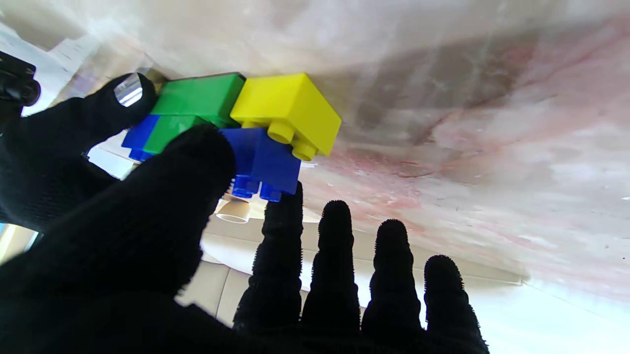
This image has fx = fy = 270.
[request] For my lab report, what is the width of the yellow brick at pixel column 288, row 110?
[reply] 2.7 centimetres
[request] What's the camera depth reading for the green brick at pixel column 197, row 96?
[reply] 12.4 centimetres or so.
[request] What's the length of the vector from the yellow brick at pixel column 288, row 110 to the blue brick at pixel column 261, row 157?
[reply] Around 2.0 centimetres.
